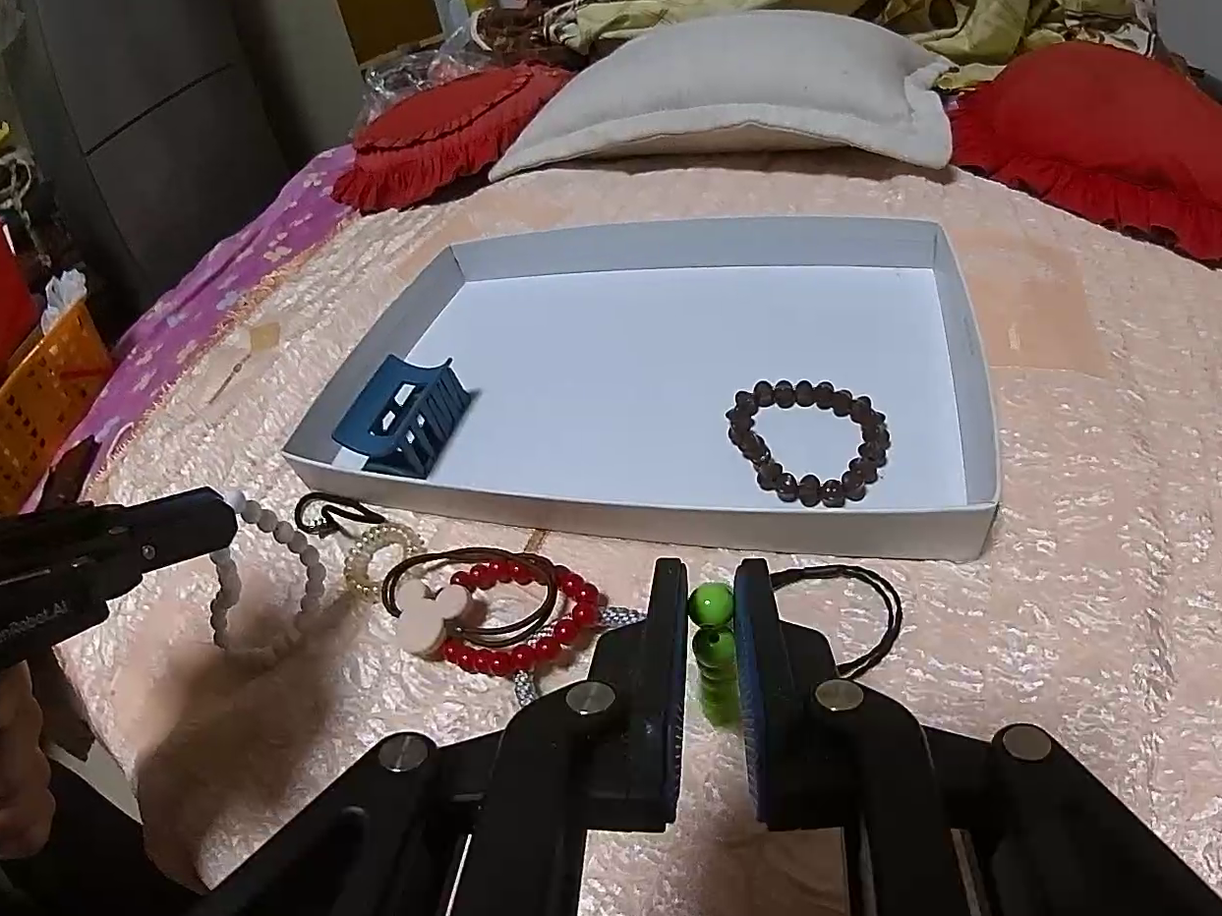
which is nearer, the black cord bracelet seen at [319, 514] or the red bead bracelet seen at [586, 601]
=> The red bead bracelet is closer.
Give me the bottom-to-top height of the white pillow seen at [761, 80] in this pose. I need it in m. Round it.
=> I'd say 0.11 meters.
